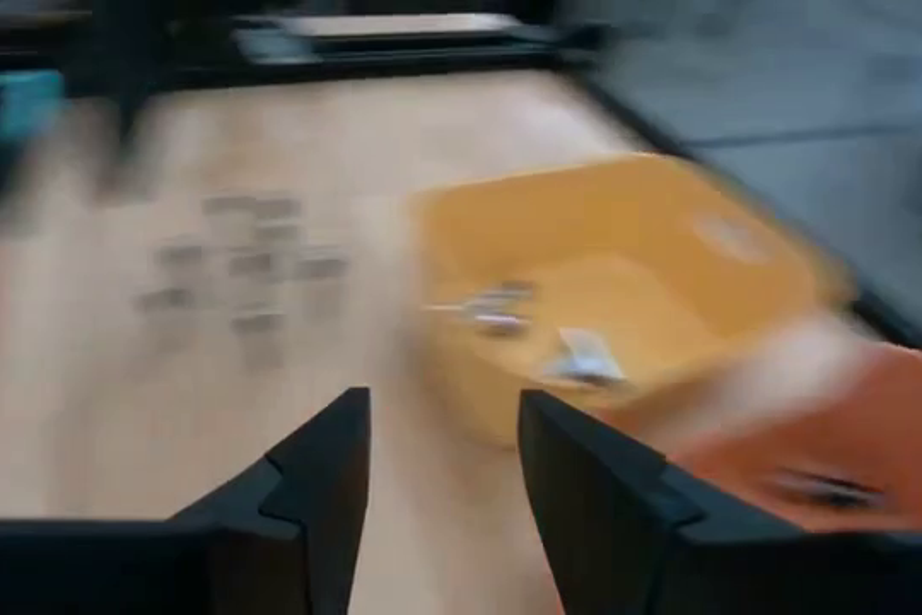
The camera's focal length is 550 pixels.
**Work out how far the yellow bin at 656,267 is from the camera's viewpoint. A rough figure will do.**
Depth: 38cm.

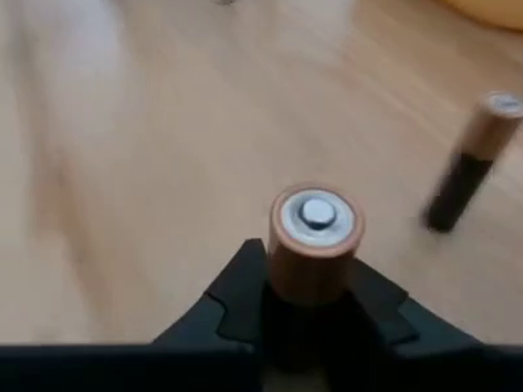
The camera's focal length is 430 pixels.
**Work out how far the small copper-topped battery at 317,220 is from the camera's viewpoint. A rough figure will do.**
Depth: 7cm.

